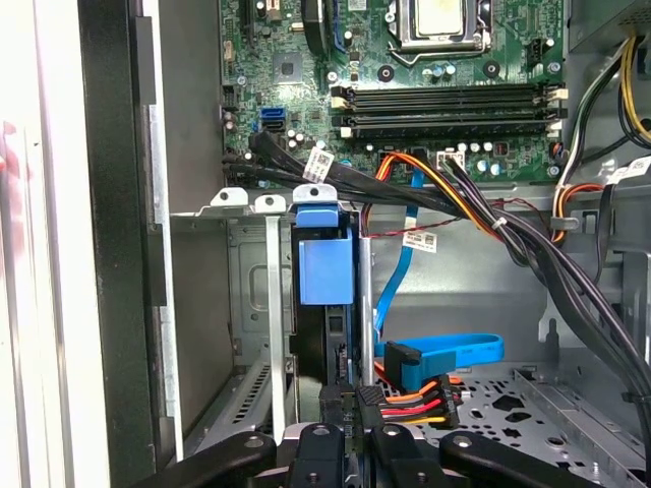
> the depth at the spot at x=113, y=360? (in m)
approx. 0.153 m
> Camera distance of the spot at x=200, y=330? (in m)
approx. 0.249 m
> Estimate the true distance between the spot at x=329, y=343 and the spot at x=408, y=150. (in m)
approx. 0.170 m
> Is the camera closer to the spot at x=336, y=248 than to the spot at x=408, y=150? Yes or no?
yes
